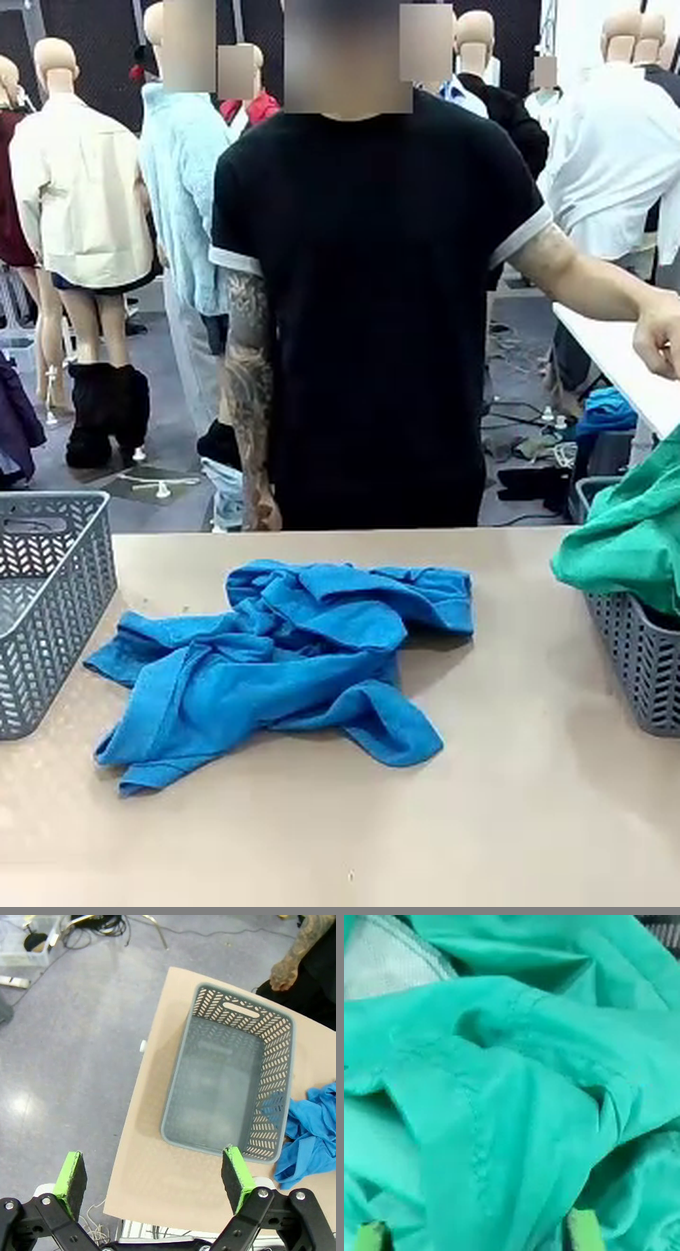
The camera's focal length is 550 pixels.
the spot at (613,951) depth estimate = 268 mm
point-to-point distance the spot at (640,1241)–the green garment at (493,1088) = 100 mm
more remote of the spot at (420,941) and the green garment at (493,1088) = the spot at (420,941)
